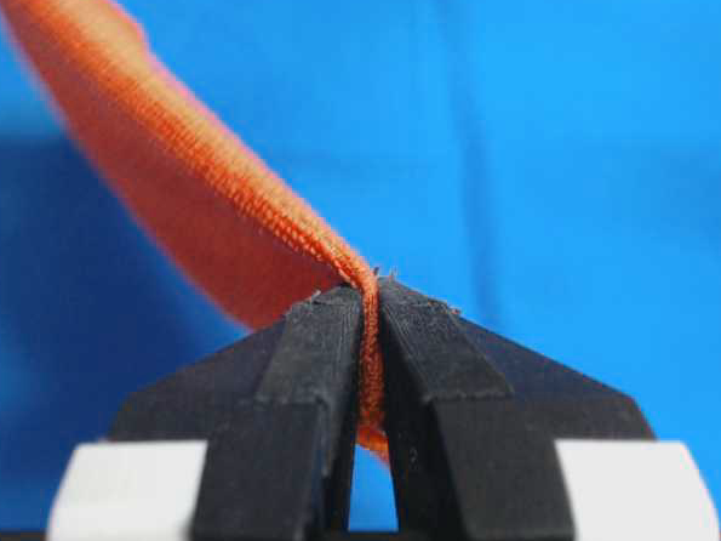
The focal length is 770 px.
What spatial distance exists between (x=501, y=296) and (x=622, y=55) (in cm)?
17.5

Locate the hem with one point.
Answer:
(367, 348)

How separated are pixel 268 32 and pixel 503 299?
195 millimetres

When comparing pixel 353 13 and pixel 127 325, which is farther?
pixel 353 13

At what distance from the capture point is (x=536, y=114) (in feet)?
1.34

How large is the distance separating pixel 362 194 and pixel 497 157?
0.07 metres

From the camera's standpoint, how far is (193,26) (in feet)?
1.37

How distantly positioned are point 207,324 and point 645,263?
20.8cm

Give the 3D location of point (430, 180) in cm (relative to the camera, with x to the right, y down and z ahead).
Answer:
(3.5, -4.5, 38.4)

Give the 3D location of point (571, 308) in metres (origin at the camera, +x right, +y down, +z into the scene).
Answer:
(0.097, 0.018, 0.357)

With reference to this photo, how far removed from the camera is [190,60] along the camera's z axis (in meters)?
0.41

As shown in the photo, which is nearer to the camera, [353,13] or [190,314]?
[190,314]

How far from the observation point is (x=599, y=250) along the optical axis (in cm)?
37.3

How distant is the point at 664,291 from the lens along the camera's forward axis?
366 millimetres

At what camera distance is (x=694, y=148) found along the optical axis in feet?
1.34

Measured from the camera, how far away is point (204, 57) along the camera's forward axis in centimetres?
40.9

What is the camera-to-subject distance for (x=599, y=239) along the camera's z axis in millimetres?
376
